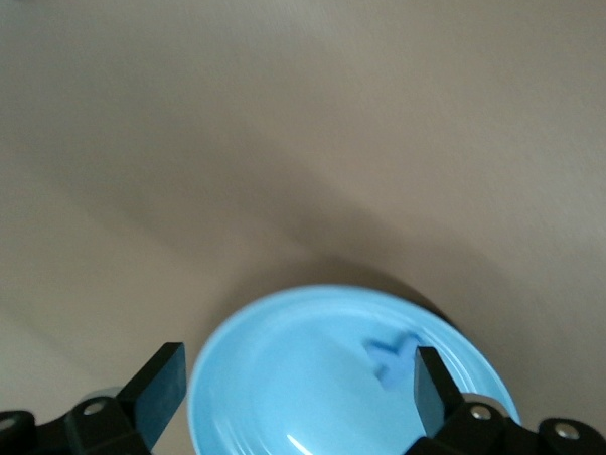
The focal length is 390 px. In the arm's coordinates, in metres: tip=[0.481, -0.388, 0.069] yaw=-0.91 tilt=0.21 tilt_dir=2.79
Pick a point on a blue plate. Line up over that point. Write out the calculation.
Blue plate: pixel (289, 380)
Where the gripper would land: (326, 306)
Offset right in the picture: about -0.027 m
Offset up in the picture: about -0.058 m
Picture right, in the arm's axes = (cos(yaw), sin(yaw)) = (cos(-0.91), sin(-0.91)) = (0.614, -0.790)
Picture up, in the arm's axes = (-sin(yaw), cos(yaw)) = (0.790, 0.614)
Move = offset right * picture right + offset up * picture up = -0.027 * (0.614, -0.790) + (-0.058) * (0.790, 0.614) = (-0.062, -0.014) m
Target = tip + move = (0.481, -0.388) + (-0.062, -0.014) = (0.419, -0.402) m
Distance to move = sqrt((-0.062)^2 + (-0.014)^2) = 0.064 m
Lined up before the move (within 0.02 m)? 0.064 >= 0.02, so no
